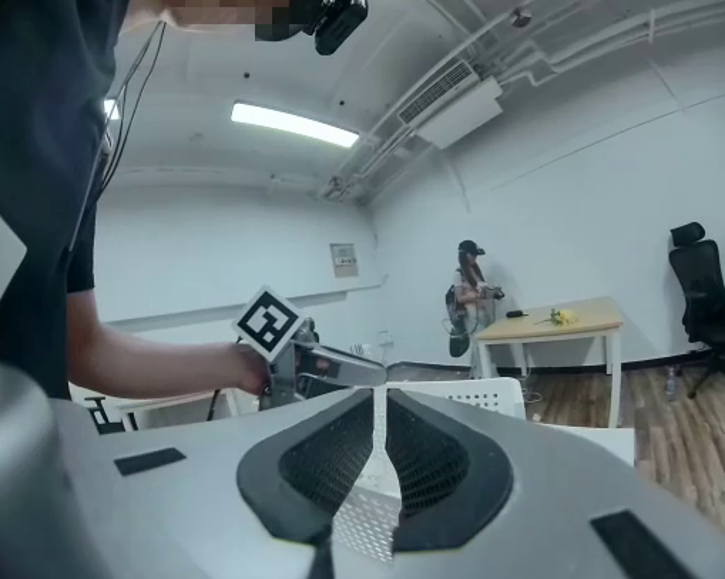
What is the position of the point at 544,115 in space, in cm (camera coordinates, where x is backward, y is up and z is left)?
(-140.1, 180.2, -185.4)

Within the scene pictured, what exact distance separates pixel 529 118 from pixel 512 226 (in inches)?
48.92

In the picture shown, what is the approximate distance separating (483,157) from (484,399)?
2.75 m

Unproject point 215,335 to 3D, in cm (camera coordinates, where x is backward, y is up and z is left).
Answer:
(-230.8, -54.7, 175.6)

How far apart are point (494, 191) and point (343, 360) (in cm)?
262.6

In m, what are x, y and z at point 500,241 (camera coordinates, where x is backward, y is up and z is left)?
(-2.090, 0.536, -1.527)

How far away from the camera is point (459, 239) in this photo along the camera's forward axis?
8.215ft

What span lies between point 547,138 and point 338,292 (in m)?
3.28

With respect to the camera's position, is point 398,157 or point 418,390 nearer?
point 418,390

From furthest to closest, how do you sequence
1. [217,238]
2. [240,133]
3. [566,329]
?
1. [217,238]
2. [240,133]
3. [566,329]

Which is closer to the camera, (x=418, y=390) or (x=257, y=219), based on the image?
(x=418, y=390)

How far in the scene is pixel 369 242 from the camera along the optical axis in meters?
3.75

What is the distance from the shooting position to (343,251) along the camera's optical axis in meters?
3.45

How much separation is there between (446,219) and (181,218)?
3.41 metres

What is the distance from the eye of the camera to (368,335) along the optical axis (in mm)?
3444

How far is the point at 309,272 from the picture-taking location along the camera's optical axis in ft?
10.11

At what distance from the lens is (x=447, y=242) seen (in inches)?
103.97

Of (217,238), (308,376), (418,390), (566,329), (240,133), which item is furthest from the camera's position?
(217,238)

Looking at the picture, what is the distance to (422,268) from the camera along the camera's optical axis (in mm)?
3021

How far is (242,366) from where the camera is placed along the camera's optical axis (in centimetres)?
23.1

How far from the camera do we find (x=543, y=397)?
143.6 cm

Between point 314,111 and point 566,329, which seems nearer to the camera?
point 566,329

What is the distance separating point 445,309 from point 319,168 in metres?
2.76
